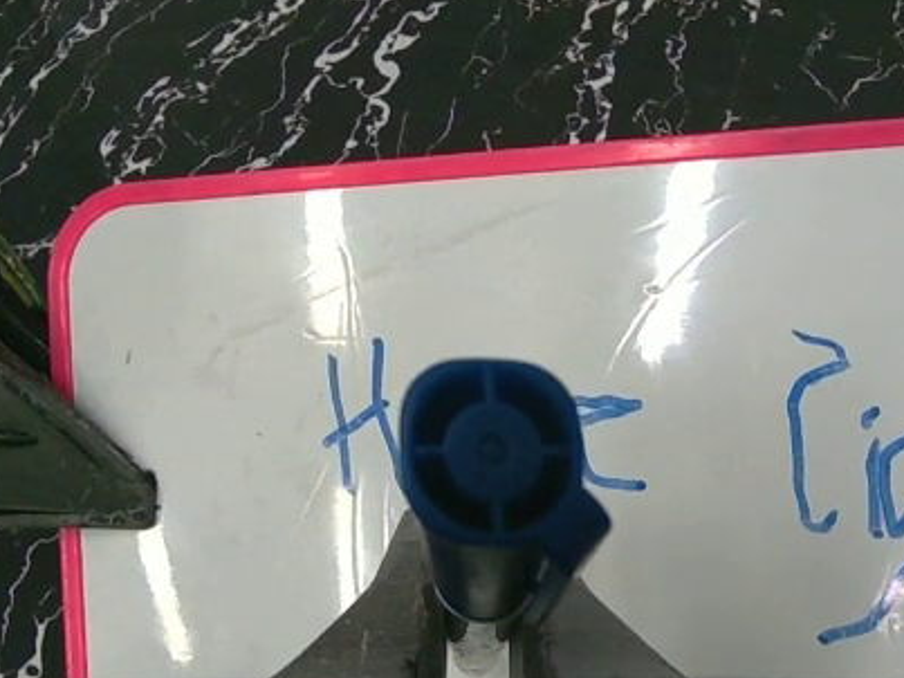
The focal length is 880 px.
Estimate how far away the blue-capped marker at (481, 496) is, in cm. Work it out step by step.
Physical size ≈ 1.2 cm
Endpoints: (419, 516), (584, 466)
Size in pixels = √((584 − 419)² + (516 − 466)²) = 172 px
Depth = focal length × physical size / size in pixels = 880 × 1.2 / 172 = 6.1 cm
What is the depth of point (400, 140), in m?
0.51
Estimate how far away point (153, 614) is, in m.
0.24
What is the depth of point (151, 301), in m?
0.23
